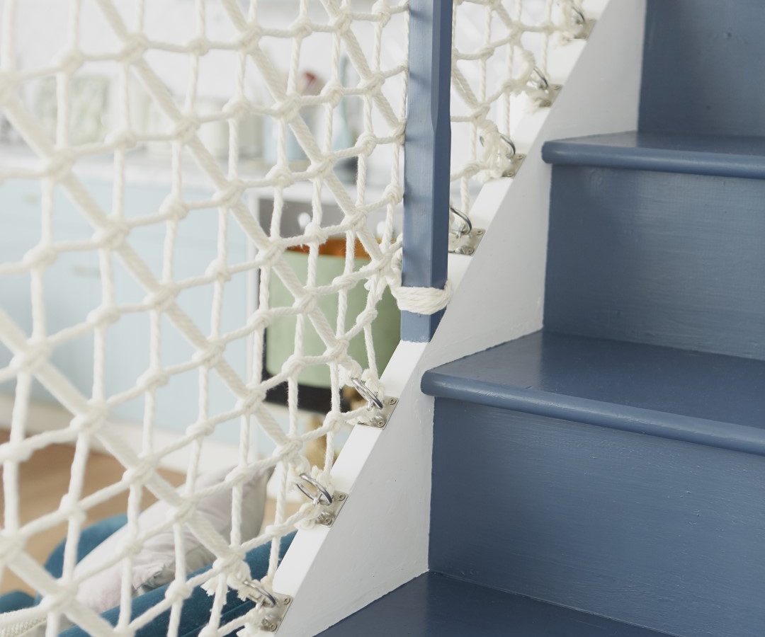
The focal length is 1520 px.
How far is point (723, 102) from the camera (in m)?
2.743
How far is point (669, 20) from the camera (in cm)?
278.4
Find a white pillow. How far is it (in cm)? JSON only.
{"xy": [164, 542], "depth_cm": 275.4}
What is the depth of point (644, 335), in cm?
255.5
